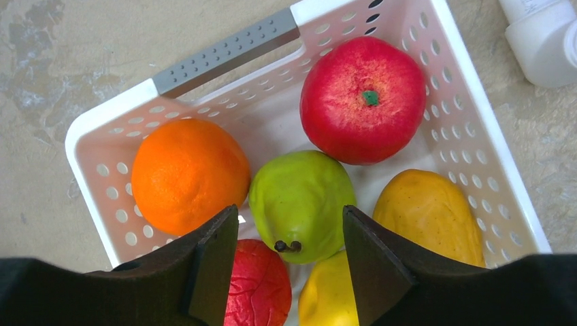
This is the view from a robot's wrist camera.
If this image were projected onto a see-through screen, is the white basket seen at x=457, y=149 on the right or left for viewers behind the screen? -> left
Which direction, left or right, would the orange fruit seen at x=191, y=169 travel in this view if relocated to the gripper's other side? -> right
With y growing downward, would a filter keeping objects whose y is greater than the y of the orange fruit seen at x=191, y=169 keep the wrinkled red fruit seen at x=259, y=301? -> yes
Suppose someone pokes the white basket seen at x=457, y=149 so it slides right in the picture; does it go away from the centre or toward the centre of the frame? -> away from the centre
